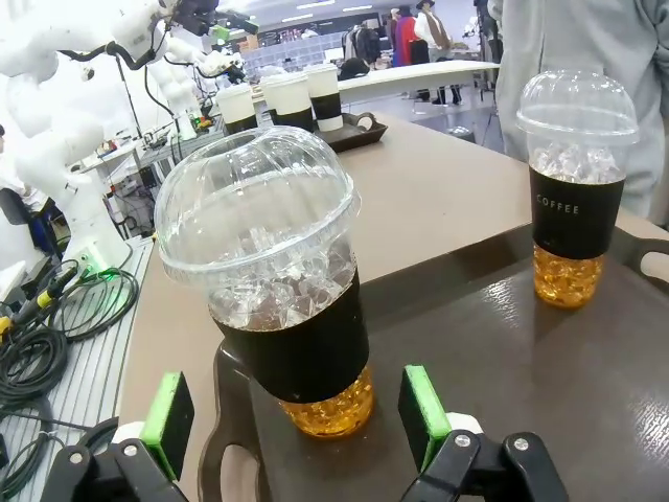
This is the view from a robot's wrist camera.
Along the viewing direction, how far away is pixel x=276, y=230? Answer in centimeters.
13.7
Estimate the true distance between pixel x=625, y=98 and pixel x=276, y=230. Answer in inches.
8.7
